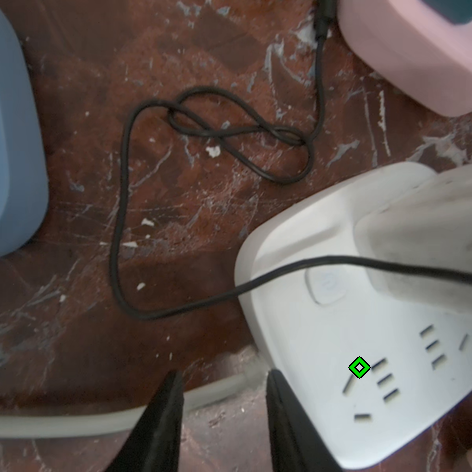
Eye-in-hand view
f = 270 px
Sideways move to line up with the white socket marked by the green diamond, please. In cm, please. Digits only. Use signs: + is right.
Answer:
5.2
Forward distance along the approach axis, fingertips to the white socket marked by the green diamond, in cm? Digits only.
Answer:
0.7
